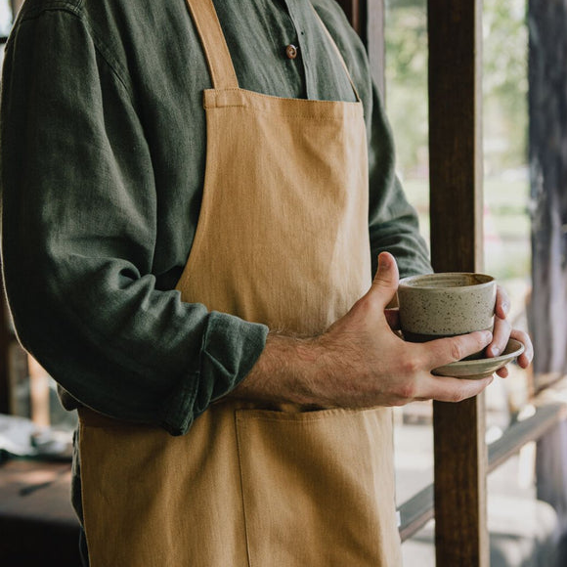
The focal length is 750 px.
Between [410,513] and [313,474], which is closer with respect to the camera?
[313,474]

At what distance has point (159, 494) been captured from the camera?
3.21 ft

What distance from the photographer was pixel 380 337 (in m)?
0.95

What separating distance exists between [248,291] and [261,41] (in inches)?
14.5

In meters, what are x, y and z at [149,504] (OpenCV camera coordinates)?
(-0.18, 0.29, 0.98)

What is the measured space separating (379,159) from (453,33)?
258 mm

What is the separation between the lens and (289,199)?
1.04 m

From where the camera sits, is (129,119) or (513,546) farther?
(513,546)

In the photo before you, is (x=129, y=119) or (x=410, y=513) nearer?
(x=129, y=119)

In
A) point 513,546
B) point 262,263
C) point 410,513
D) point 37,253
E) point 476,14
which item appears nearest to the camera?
point 37,253

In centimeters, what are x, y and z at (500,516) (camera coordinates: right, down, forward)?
(81, 87, 279)

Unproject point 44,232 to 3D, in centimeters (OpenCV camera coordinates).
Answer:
(-27, -6, 86)

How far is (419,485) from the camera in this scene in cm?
179

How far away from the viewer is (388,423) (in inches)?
47.3

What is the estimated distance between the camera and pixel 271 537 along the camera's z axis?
1.03 meters

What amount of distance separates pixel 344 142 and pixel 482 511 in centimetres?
77

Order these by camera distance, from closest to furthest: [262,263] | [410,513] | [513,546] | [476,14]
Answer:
[262,263] → [476,14] → [410,513] → [513,546]

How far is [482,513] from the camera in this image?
1.43 metres

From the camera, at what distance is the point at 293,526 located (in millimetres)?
1052

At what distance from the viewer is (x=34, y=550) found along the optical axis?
2146 millimetres

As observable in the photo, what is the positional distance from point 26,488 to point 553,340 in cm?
208

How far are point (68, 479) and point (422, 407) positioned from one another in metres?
1.42

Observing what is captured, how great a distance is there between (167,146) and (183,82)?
9 centimetres
